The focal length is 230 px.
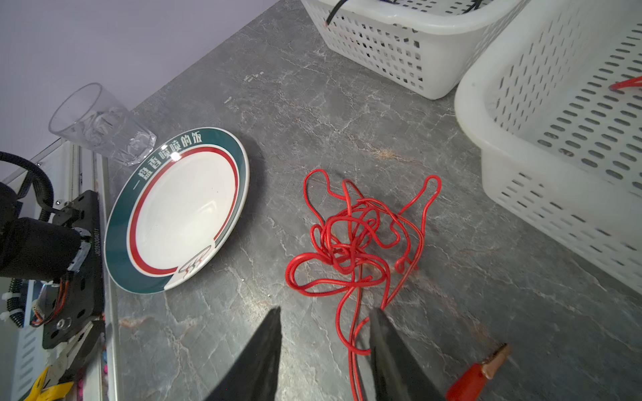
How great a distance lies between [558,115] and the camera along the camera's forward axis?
0.204 m

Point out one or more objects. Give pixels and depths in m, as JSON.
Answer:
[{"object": "tabletop", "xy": [347, 104], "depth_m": 0.290}]

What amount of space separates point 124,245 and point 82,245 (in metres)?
0.070

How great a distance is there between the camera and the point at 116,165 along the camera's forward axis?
379 millimetres

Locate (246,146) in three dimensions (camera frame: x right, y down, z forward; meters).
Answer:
(-0.106, -0.059, 0.308)

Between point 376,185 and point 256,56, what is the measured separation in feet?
1.057

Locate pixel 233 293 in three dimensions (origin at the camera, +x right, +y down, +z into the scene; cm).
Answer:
(-9.2, 9.5, 22.7)

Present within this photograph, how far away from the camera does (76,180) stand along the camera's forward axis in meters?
0.391

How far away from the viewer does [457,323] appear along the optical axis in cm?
16.8

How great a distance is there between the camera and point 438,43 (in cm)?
17.3

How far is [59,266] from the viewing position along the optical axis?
10.62 inches

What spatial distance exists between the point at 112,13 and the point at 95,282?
0.410m

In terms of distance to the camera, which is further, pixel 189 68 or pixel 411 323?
pixel 189 68

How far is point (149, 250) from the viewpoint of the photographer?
0.270 m

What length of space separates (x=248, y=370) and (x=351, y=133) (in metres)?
0.240

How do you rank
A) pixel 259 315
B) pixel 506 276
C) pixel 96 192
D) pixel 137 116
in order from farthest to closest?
pixel 137 116 → pixel 96 192 → pixel 259 315 → pixel 506 276

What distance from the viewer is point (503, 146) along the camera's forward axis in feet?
0.350

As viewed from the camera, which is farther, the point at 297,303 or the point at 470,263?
the point at 297,303
